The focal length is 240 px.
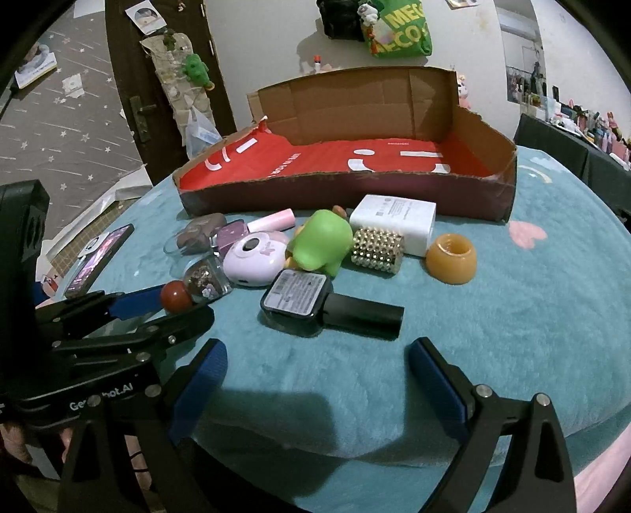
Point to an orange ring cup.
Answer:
(451, 258)

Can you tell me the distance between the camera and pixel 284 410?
0.336 feet

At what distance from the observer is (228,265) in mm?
162

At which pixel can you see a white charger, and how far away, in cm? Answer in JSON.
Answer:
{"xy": [394, 220], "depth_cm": 15.7}

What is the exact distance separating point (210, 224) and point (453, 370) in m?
0.230

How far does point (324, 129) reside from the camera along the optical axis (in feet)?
1.286

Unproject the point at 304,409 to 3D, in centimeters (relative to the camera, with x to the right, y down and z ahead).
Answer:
(-0.5, 6.4, 10.1)

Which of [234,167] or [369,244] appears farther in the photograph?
[234,167]

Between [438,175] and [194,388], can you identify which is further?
[438,175]

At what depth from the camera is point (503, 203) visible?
15.3 centimetres

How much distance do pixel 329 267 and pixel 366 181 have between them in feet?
0.282

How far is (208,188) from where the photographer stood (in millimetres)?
229

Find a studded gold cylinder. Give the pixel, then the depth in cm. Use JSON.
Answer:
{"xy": [377, 250], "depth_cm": 14.6}

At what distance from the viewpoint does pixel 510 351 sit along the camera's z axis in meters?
0.095

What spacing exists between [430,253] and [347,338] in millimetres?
77

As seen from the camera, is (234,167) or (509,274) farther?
(234,167)

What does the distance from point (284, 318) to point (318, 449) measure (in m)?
0.070

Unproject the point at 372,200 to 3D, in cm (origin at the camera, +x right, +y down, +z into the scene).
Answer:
(4.4, -5.7, 18.0)

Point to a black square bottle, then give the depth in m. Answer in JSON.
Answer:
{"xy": [311, 302], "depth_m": 0.125}

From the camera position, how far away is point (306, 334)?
130mm

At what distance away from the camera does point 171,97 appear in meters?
0.823
